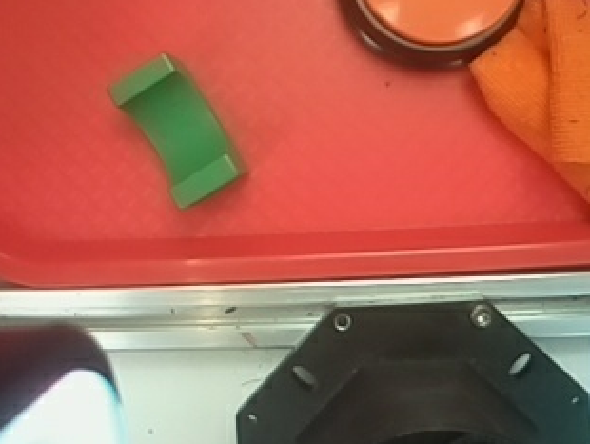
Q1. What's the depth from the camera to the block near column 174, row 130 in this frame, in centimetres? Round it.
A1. Roughly 27 cm from the viewpoint.

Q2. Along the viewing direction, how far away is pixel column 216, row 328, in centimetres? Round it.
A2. Estimated at 30 cm.

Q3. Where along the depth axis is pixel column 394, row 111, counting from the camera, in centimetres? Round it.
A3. Somewhere near 28 cm.

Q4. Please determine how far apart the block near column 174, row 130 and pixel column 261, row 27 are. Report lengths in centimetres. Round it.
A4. Estimated: 6 cm.

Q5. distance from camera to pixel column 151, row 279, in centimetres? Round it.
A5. Its depth is about 29 cm.

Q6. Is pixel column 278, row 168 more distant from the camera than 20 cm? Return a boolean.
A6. true

